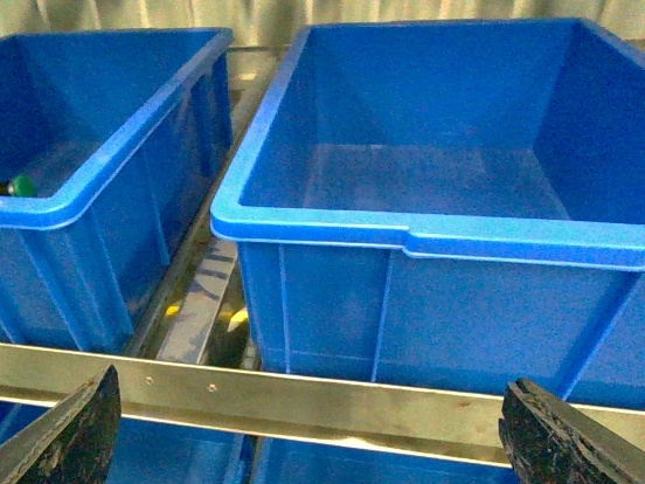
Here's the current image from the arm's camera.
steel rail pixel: column 388, row 412
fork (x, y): Not in view
